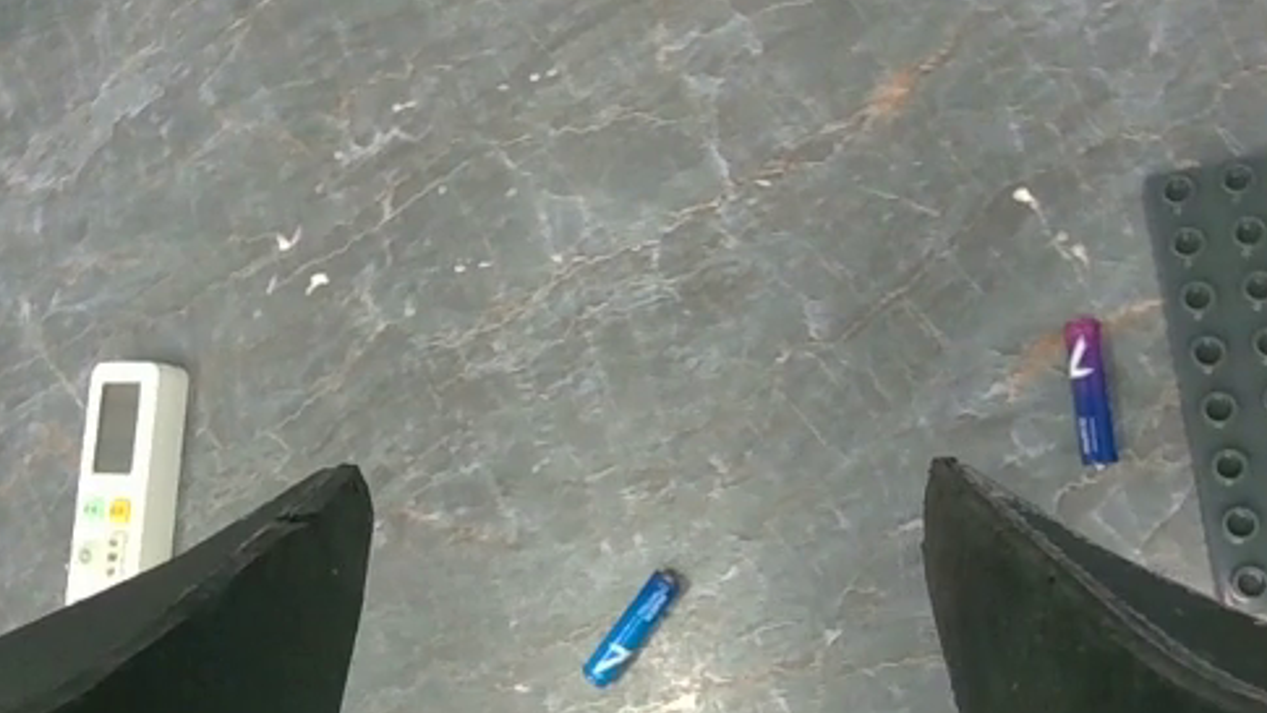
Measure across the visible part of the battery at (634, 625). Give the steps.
Actual size ≈ 4.5 cm
Opposite edges: (592, 683), (673, 575)
Size in pixels = √((673 − 592)² + (683 − 575)²) = 135 px
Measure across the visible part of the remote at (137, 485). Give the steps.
Actual size ≈ 4.0 cm
Opposite edges: (78, 479), (177, 490)
Size in pixels = √((177 − 78)² + (490 − 479)²) = 100 px
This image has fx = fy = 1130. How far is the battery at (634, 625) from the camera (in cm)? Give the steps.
Depth = focal length × actual size / size in pixels = 1130 × 4.5 / 135 = 37.7 cm
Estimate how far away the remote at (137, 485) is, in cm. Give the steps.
Depth = focal length × actual size / size in pixels = 1130 × 4.0 / 100 = 45.2 cm
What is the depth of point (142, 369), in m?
0.45
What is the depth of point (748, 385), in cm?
37.8
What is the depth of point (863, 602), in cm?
35.3
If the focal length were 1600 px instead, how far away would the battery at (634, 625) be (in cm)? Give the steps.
Depth = focal length × actual size / size in pixels = 1600 × 4.5 / 135 = 53.3 cm
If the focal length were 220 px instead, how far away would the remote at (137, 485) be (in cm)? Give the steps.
Depth = focal length × actual size / size in pixels = 220 × 4.0 / 100 = 8.8 cm
